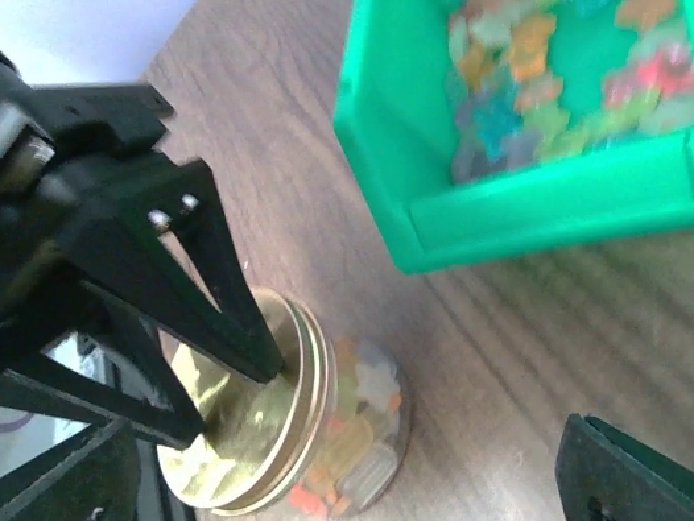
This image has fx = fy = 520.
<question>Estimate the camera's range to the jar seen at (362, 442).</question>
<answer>~204 mm</answer>
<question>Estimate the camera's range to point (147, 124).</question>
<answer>~159 mm</answer>
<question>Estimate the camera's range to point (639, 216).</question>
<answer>~156 mm</answer>
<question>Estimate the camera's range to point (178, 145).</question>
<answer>~474 mm</answer>
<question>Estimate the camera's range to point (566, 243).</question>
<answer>~174 mm</answer>
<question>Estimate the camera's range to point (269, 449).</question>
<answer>~165 mm</answer>
